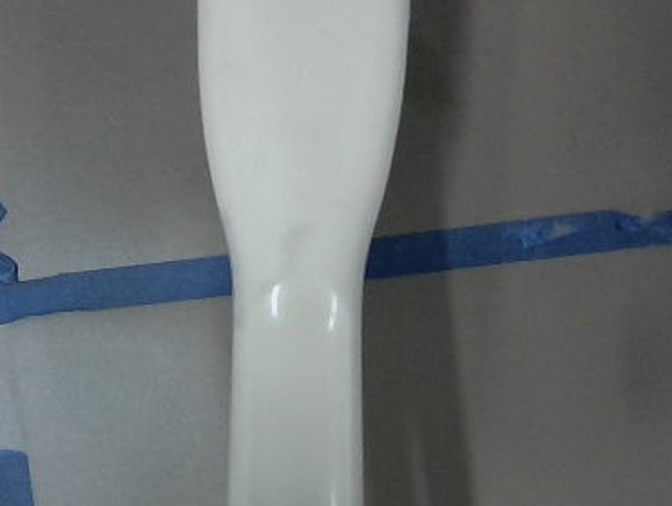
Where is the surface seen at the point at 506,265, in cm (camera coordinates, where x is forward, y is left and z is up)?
(20.7, -4.1, -0.3)

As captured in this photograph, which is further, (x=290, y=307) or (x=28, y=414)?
(x=28, y=414)

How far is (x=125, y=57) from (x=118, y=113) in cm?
1.3

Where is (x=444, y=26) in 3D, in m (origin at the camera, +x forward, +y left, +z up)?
(0.202, -0.025, 0.053)

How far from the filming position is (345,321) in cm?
14.7

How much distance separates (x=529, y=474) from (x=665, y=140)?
0.087 m

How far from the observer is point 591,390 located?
0.691 feet

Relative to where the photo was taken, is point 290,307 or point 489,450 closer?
point 290,307

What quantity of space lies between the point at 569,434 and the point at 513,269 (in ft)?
0.143

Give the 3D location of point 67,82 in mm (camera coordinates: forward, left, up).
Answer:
(198, 64, 41)

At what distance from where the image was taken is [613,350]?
21.0 centimetres

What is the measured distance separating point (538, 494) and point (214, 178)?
0.397 feet

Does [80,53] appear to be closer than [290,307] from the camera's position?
No

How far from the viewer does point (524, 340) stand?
20.9cm

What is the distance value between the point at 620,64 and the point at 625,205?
3.3cm

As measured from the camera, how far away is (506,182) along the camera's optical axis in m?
0.206

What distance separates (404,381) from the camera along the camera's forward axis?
0.208m

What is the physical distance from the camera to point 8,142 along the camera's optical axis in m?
0.198

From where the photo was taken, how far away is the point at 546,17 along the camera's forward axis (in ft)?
0.668

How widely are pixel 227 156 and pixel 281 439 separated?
0.162ft

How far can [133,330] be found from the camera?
0.666 feet
